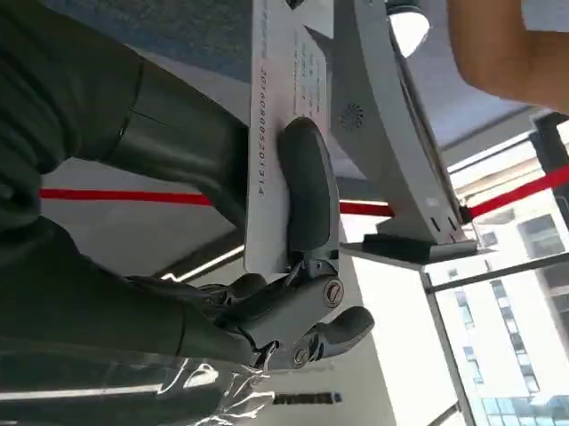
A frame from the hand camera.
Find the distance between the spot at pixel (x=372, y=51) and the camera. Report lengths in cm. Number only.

123

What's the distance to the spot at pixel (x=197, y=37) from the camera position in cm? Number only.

150

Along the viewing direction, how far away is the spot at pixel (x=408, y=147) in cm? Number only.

117

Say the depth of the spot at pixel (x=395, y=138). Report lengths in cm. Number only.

114

